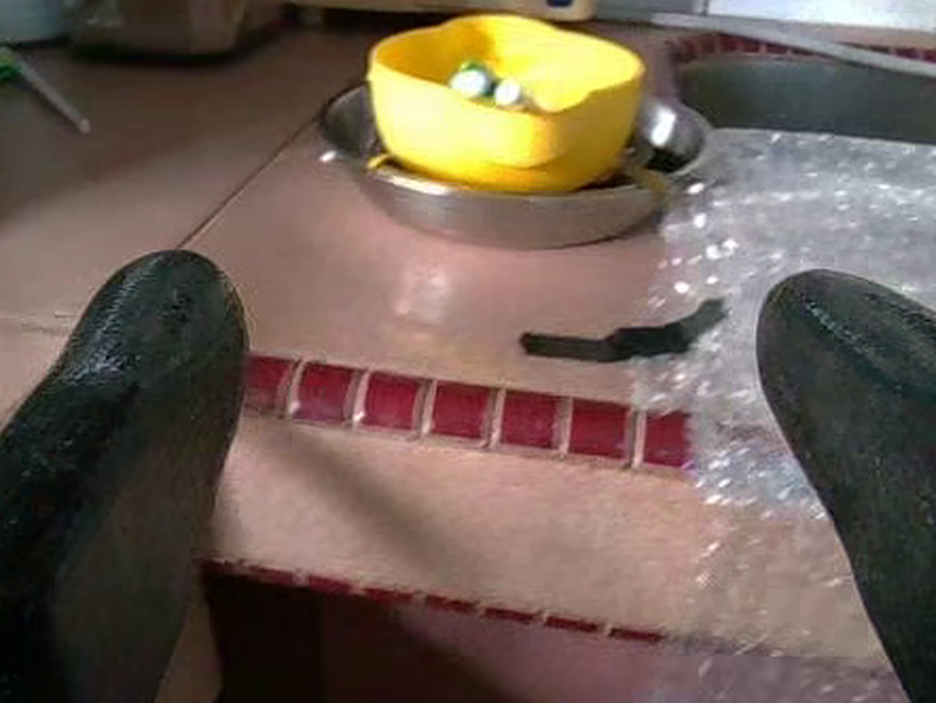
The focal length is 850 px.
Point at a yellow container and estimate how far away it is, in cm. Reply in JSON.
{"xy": [454, 145], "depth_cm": 29.3}
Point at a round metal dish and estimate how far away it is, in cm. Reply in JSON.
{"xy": [670, 140], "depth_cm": 36.0}
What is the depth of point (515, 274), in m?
0.296
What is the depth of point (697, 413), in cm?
22.5
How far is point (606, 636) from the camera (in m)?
0.266
